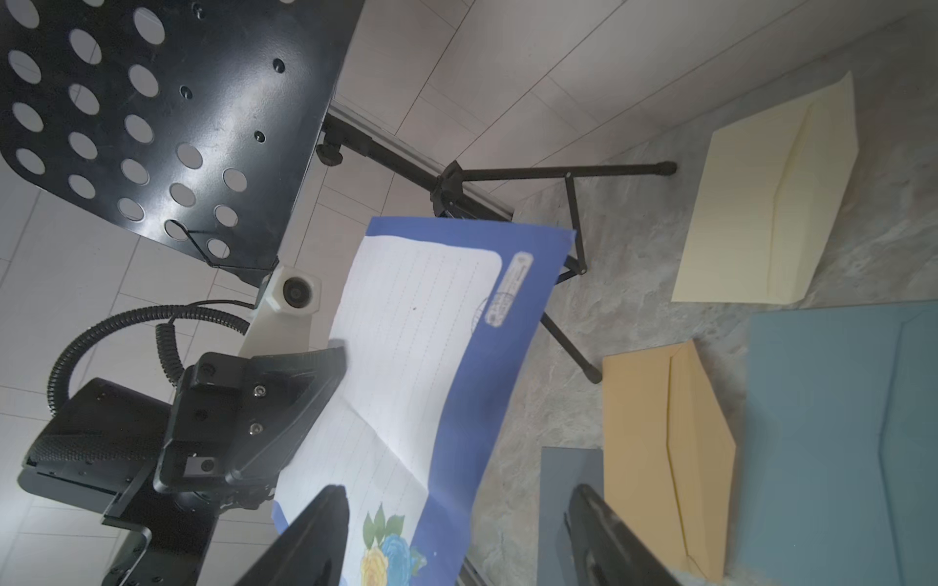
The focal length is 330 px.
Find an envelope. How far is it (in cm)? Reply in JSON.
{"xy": [669, 450], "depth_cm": 36.9}
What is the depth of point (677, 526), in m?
0.342
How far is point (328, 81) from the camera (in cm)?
31.1
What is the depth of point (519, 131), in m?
0.590
